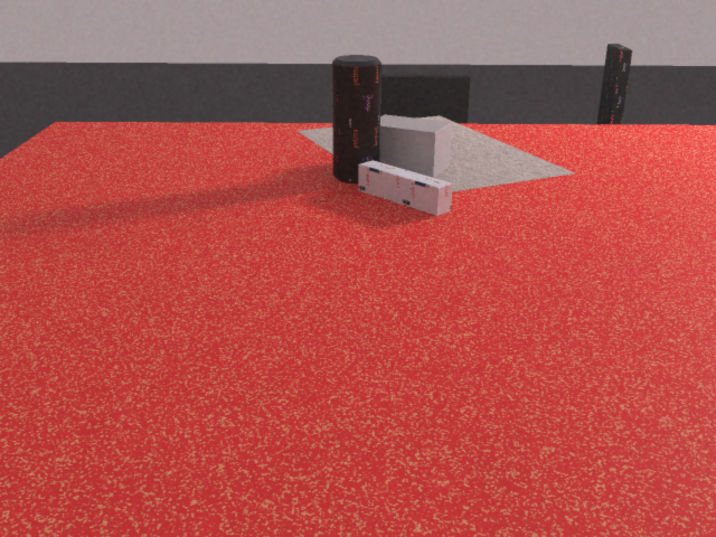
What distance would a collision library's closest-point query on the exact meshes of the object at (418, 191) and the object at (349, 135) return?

0.008 m.

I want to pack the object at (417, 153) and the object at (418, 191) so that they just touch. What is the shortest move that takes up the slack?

0.056 m.

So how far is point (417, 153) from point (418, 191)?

0.114 m.

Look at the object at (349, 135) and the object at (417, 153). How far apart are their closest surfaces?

0.011 m.

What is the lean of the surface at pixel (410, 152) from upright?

0°.

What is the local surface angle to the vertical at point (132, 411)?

90°.

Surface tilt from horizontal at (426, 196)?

90°.

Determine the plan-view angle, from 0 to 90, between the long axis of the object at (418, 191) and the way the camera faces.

45°.

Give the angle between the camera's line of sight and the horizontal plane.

24°.

